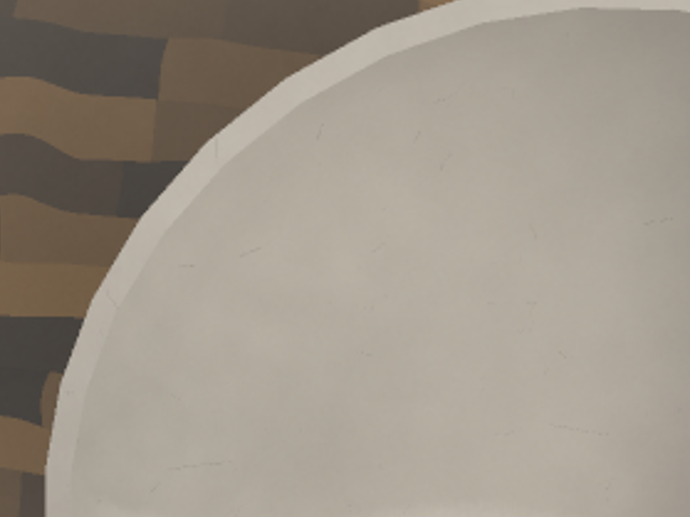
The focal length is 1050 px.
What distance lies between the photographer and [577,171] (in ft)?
0.495

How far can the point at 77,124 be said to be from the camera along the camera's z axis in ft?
0.492

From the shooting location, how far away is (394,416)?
0.158 metres

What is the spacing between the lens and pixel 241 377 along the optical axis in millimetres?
151

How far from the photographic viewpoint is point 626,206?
0.154 meters

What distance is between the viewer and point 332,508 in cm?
16.0

